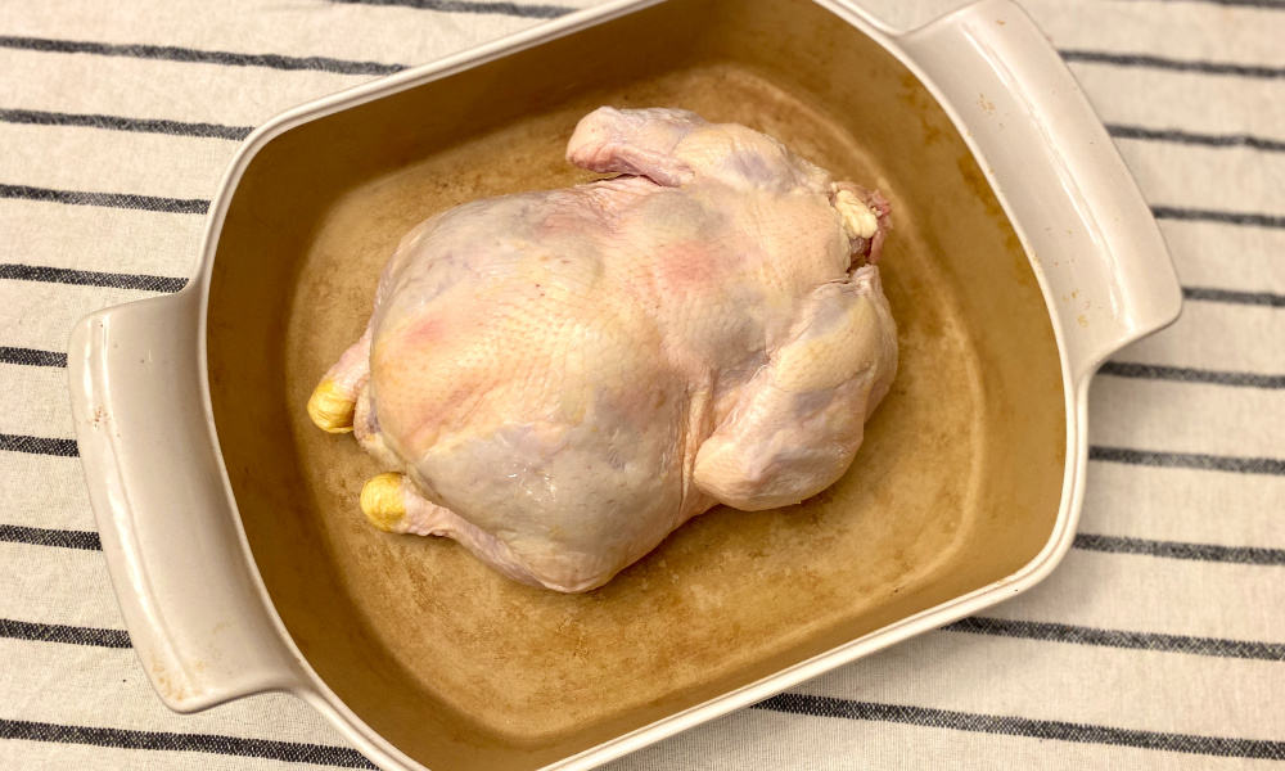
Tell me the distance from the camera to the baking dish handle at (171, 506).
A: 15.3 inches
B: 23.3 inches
A
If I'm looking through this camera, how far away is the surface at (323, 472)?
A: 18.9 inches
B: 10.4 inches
A
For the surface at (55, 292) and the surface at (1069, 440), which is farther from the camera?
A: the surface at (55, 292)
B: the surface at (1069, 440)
A
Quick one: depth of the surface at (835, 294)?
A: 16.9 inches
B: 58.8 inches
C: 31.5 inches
A
